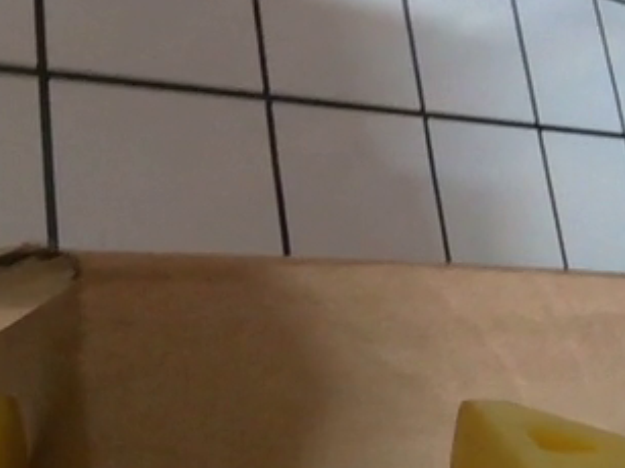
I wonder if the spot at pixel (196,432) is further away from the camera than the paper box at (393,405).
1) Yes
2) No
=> 2
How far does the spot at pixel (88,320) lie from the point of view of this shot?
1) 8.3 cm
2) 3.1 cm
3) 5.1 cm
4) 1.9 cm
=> 1
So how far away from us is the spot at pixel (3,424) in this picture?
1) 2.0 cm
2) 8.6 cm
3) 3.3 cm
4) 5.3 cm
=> 2
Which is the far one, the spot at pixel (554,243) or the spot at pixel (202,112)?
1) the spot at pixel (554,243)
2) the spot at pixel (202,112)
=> 1
